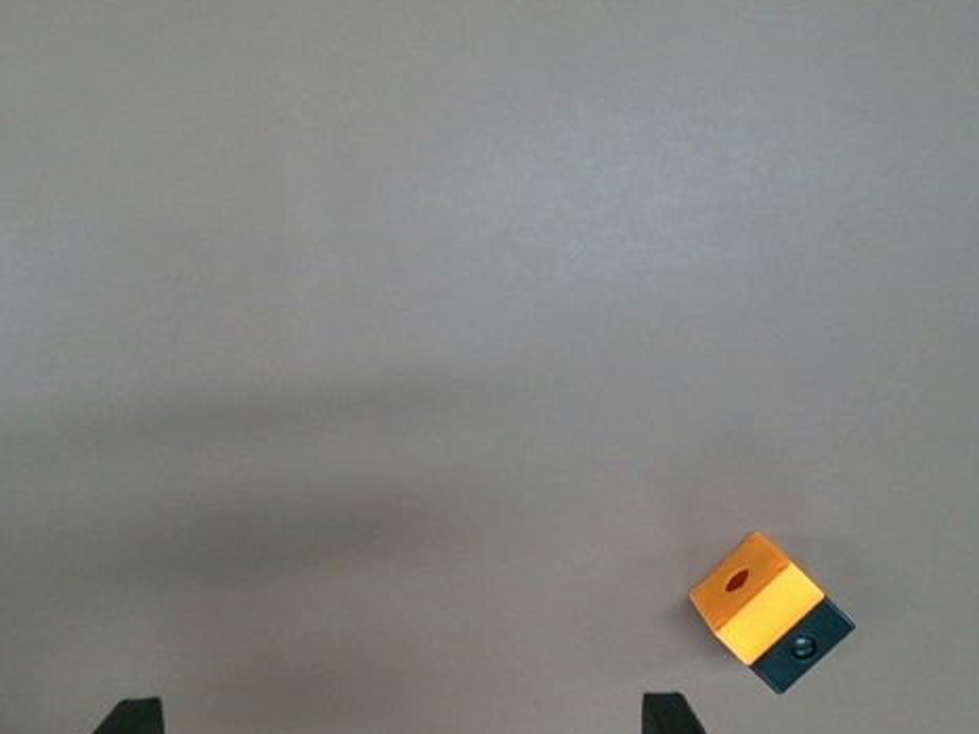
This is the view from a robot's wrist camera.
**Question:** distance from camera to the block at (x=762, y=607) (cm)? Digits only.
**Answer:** 54.2

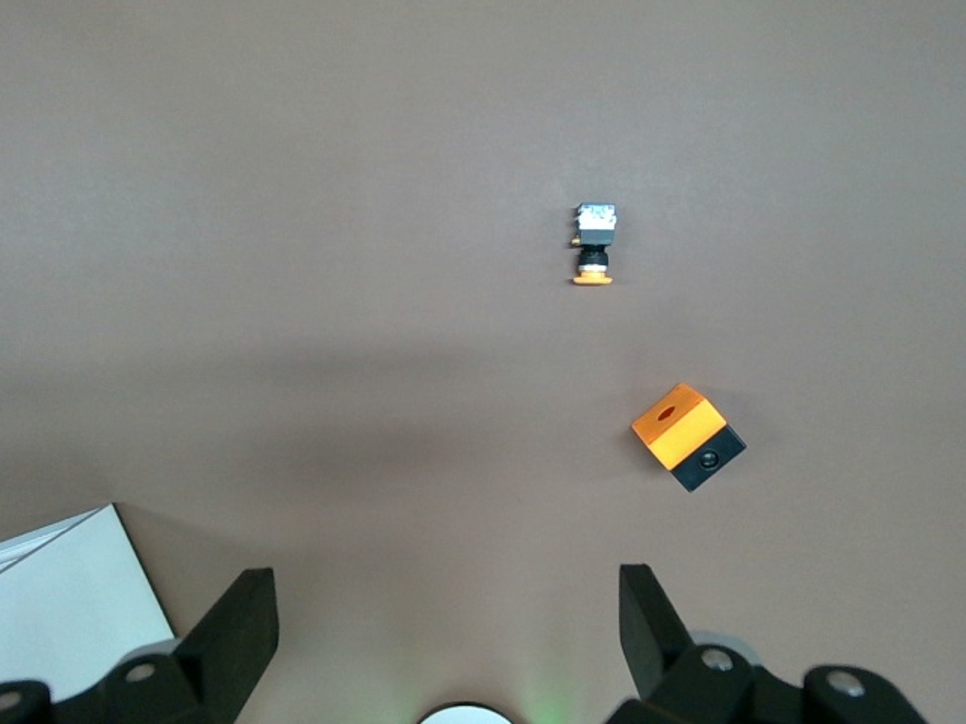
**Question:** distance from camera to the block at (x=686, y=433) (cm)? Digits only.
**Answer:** 55.1

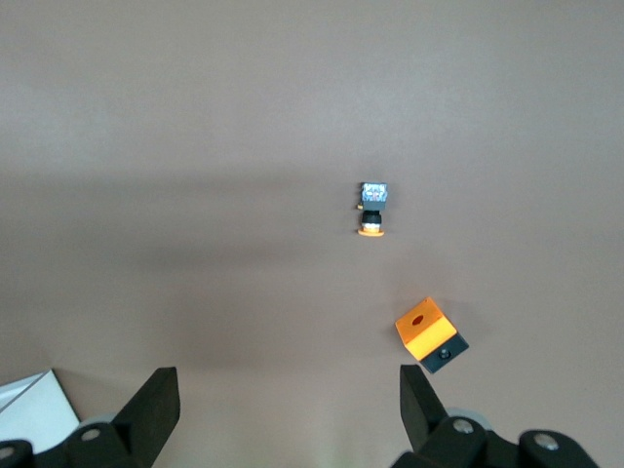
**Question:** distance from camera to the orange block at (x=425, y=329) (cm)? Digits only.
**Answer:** 54.4

